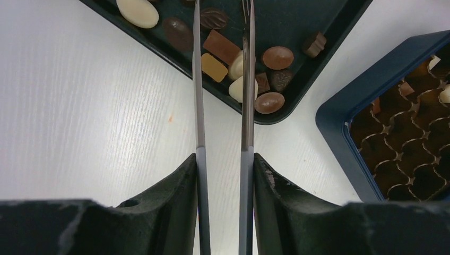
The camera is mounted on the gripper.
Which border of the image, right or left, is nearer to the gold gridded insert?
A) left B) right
B
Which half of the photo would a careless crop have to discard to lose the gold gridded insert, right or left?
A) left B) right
B
